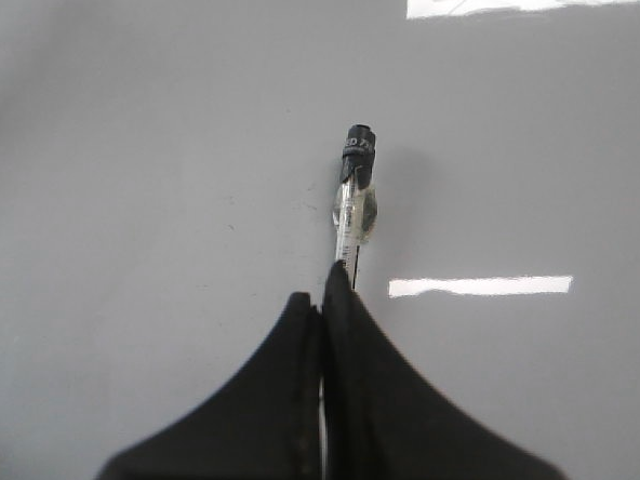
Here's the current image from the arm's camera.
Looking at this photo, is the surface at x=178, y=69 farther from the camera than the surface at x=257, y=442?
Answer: yes
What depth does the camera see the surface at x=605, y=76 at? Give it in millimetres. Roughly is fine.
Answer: about 372 millimeters
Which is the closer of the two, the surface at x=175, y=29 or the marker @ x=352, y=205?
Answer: the marker @ x=352, y=205
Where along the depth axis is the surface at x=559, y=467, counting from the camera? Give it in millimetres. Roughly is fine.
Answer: about 335 millimeters
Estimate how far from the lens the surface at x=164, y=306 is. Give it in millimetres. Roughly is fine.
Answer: about 365 millimeters
